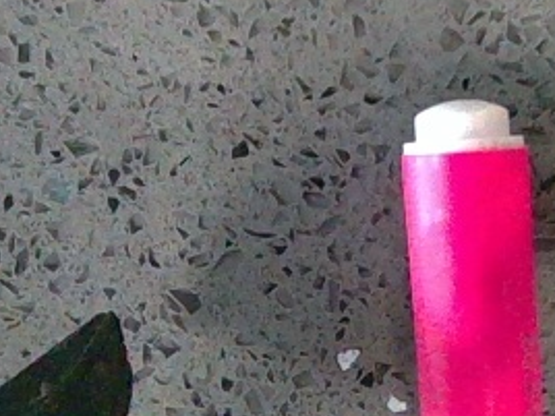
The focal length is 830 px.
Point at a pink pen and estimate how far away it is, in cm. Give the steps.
Pixel: (462, 166)
Opposite edges: (419, 378), (541, 369)
Apparent size = sqrt((541 - 419)^2 + (378 - 369)^2) = 122 px
Physical size ≈ 1.4 cm
Distance from the camera = focal length * physical size / apparent size = 830 * 1.4 / 122 = 9.5 cm
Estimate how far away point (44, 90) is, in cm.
11.2
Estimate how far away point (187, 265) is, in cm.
11.0
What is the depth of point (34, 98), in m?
0.112
